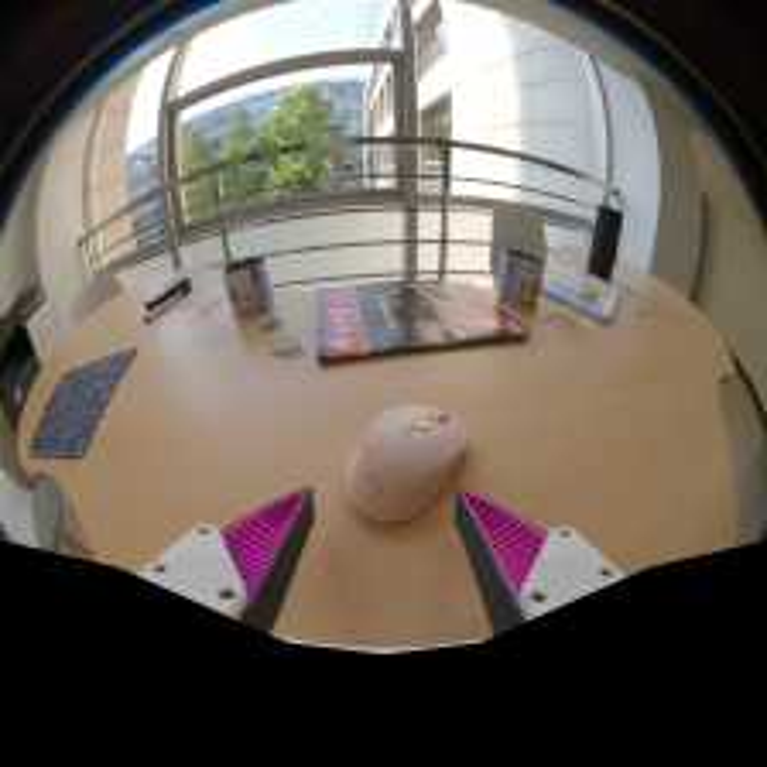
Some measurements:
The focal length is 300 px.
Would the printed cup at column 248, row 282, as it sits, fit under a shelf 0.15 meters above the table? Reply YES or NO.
YES.
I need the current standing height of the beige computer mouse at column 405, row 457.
0.039 meters.
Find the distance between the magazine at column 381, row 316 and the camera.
0.412 meters.
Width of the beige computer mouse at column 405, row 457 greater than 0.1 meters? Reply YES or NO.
NO.
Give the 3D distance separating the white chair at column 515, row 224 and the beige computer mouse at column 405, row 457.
1.450 meters.
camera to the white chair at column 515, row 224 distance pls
1.216 meters.
